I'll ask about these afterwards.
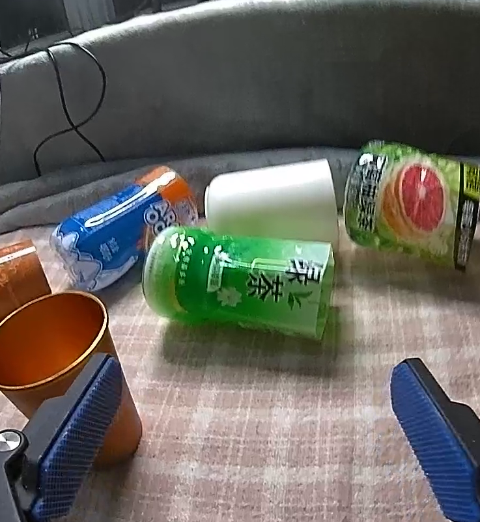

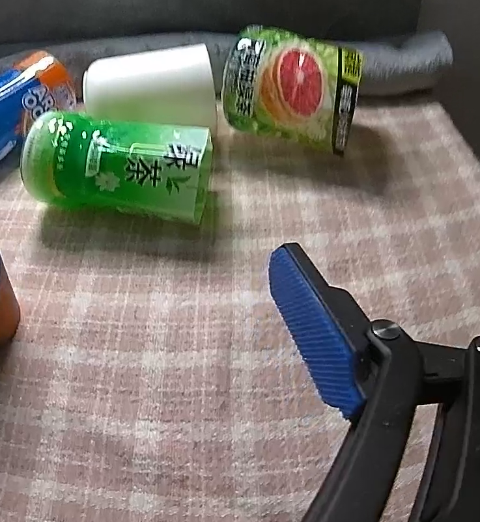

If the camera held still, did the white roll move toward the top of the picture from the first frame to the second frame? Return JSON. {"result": "yes"}
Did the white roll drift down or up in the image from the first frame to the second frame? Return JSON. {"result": "up"}
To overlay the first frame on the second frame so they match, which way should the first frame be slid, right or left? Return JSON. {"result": "left"}
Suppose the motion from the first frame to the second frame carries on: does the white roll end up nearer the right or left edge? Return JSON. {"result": "left"}
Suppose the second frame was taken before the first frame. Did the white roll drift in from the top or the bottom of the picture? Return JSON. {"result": "the top"}
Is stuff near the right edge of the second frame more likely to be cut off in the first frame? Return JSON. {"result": "yes"}
